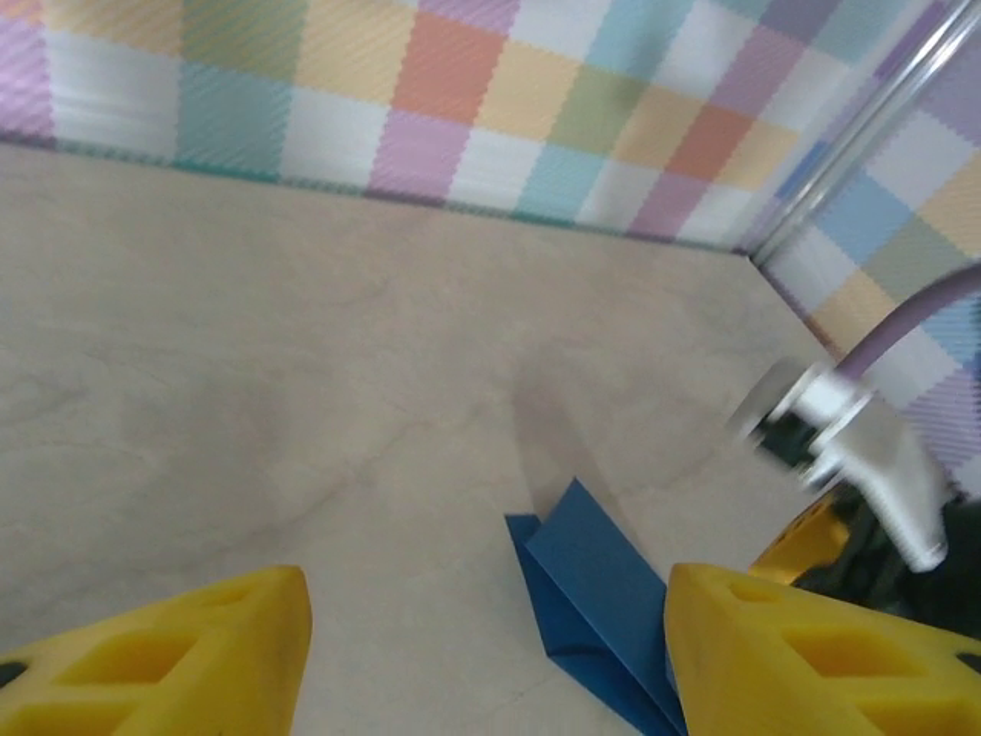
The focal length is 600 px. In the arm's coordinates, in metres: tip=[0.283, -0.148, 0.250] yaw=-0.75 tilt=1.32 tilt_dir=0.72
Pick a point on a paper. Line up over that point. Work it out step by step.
Paper: pixel (598, 600)
Going straight down, the gripper lands: below the image
Gap right in the image ≈ 0.152 m
Gap up in the image ≈ 0.123 m
Image right, in the arm's axes = (cos(yaw), sin(yaw)) = (cos(-0.75), sin(-0.75)) = (0.732, -0.682)
Image up, in the arm's axes = (-sin(yaw), cos(yaw)) = (0.682, 0.732)
Move = gap right · image right + gap up · image up = 0.152 · (0.732, -0.682) + 0.123 · (0.682, 0.732) = (0.195, -0.014) m
Target = tip + move = (0.283, -0.148) + (0.195, -0.014) = (0.478, -0.162) m
Length of the move = √(0.195² + (-0.014)²) = 0.196 m
Lined up to begin with (within 0.02 m)? 0.196 ≥ 0.02, so no
